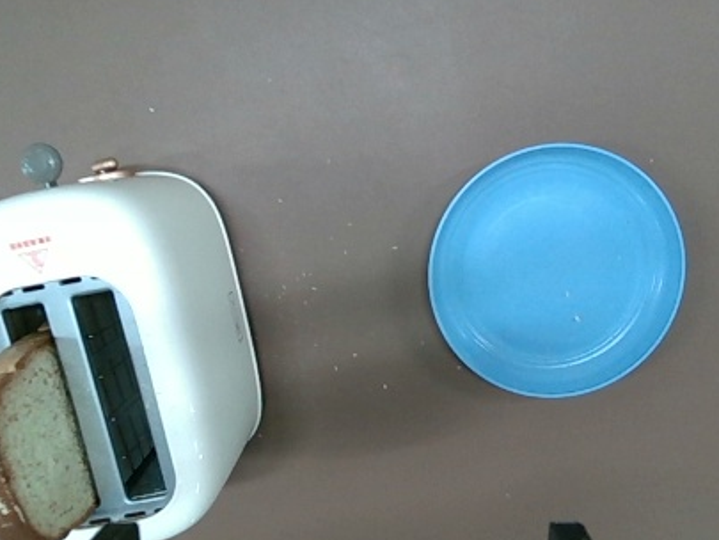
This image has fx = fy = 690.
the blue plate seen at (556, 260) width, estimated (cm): 19.9
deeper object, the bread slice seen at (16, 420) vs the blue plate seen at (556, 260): blue plate
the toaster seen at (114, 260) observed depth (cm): 38.5
